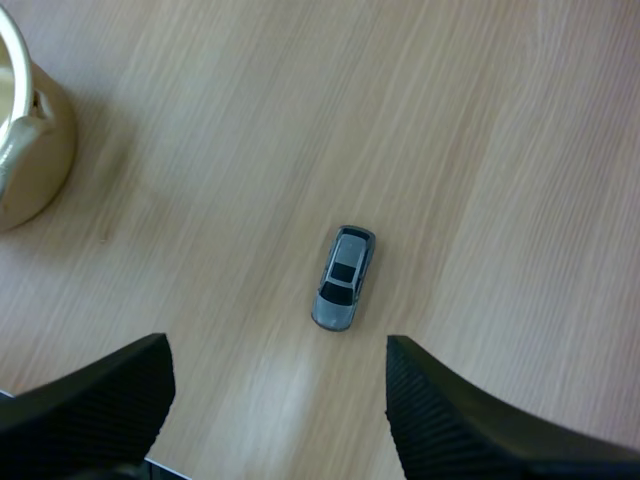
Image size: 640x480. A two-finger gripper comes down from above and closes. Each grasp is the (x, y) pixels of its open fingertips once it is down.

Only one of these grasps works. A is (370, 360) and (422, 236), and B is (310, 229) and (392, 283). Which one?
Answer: B

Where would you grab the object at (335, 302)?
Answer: [[308, 267], [378, 289]]

